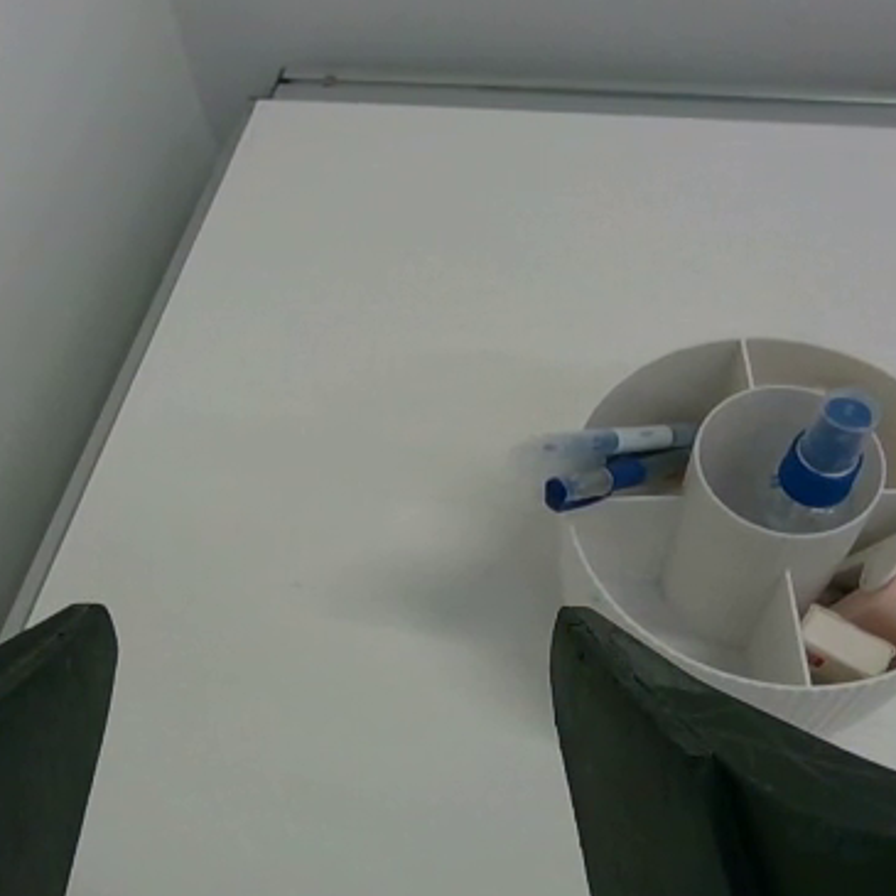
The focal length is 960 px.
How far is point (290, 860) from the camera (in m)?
0.391
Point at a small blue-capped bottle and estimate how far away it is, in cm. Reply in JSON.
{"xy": [808, 492], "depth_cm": 30.8}
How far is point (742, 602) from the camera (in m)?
0.348
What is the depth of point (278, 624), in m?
0.447
